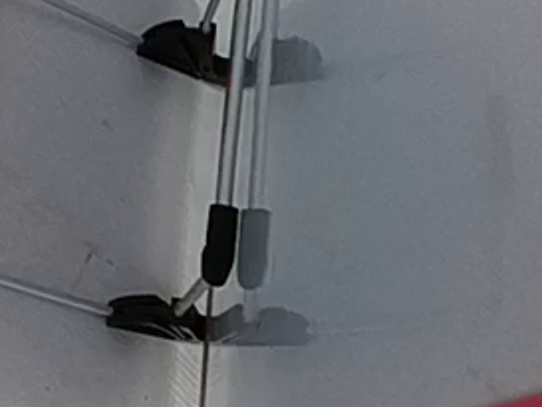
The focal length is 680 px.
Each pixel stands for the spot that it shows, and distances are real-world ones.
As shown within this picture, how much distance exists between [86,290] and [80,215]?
0.04 m

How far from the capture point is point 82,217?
0.33 metres

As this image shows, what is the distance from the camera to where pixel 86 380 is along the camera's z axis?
30.2 cm

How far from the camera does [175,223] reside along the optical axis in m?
0.36

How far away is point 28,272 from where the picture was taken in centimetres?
29.9

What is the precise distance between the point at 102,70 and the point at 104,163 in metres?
0.06

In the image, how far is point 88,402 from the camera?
0.30 m

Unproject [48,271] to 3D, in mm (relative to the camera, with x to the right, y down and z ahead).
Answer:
(-105, 33, 307)

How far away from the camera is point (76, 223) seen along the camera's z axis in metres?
0.32

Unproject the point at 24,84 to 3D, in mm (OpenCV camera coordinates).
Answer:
(-125, -59, 324)

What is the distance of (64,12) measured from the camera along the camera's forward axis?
351 mm

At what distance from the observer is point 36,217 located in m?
0.31

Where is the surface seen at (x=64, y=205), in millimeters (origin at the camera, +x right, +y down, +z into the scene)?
(-101, 2, 321)

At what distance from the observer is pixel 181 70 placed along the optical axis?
15.43 inches
